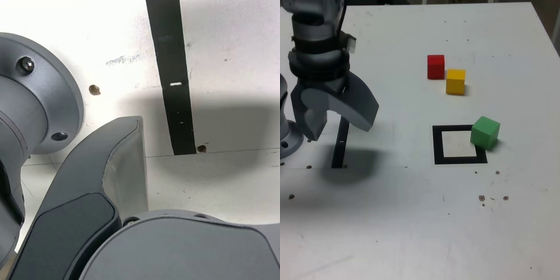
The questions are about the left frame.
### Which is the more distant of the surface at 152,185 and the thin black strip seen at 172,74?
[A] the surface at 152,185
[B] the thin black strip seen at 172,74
A

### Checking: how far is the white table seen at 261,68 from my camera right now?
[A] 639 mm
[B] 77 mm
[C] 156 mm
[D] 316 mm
C

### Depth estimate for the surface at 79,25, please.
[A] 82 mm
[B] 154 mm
B

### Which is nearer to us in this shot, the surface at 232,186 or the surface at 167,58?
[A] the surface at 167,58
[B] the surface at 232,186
A

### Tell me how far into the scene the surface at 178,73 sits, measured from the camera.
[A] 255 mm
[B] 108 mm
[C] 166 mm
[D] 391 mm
C

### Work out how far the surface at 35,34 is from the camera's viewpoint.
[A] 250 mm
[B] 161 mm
B

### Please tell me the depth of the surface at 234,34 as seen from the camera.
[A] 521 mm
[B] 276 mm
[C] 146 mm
C

